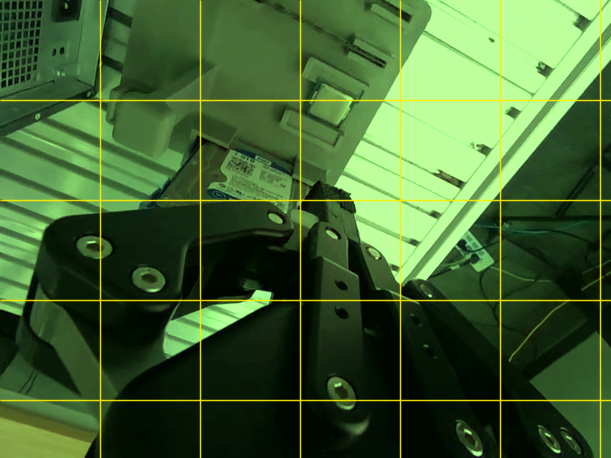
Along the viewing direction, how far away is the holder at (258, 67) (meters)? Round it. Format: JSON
{"estimate_m": 0.32}

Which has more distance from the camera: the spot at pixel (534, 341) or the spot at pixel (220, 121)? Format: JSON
{"estimate": "spot at pixel (534, 341)"}

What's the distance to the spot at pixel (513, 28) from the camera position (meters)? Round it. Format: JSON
{"estimate_m": 0.31}

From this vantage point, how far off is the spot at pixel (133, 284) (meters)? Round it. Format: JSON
{"estimate_m": 0.07}

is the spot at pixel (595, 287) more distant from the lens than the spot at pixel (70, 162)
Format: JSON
{"estimate": true}

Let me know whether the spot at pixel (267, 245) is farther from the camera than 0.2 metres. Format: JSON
{"estimate": false}

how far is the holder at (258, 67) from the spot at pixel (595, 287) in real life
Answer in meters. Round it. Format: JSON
{"estimate_m": 1.61}

